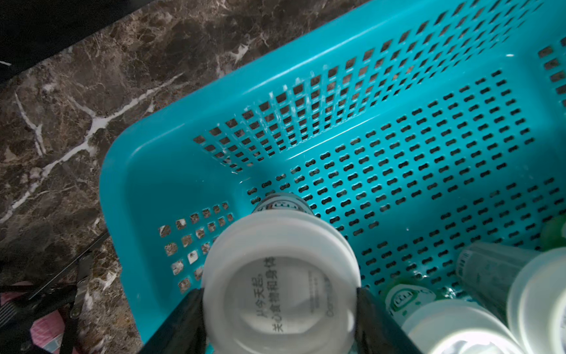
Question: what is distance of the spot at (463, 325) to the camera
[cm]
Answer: 12.1 cm

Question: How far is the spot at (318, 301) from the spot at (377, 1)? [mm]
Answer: 133 mm

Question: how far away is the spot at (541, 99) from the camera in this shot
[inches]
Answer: 7.3 in

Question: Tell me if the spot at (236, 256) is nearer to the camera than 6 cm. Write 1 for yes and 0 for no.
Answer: 0

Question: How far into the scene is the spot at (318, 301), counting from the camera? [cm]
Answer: 9.1 cm

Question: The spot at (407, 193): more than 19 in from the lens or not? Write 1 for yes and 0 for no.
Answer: 0

